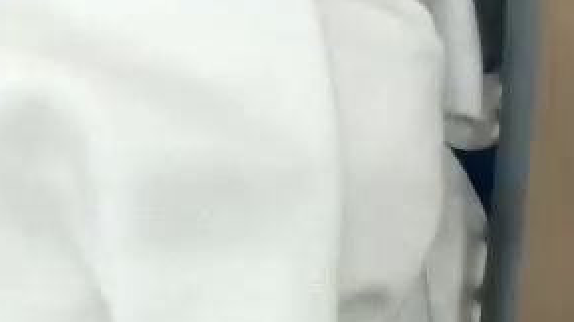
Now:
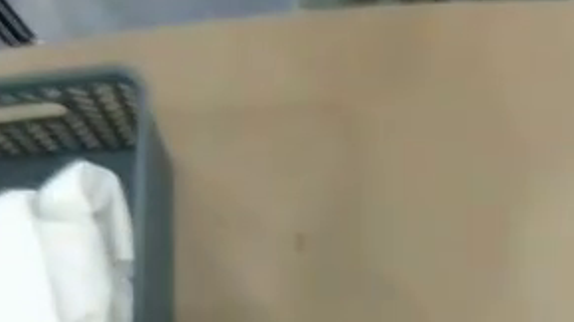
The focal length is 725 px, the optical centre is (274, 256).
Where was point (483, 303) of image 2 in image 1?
out of view
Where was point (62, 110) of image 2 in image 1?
out of view
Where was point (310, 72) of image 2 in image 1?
out of view
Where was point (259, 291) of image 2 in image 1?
out of view
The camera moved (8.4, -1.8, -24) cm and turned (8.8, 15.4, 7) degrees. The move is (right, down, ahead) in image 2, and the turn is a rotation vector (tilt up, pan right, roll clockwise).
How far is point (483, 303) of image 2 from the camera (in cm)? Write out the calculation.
Match in image 1: out of view, so can't triangulate
Estimated depth ~ 49.9 cm
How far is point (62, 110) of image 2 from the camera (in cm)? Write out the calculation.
Match in image 1: out of view, so can't triangulate
Estimated depth ~ 46.8 cm
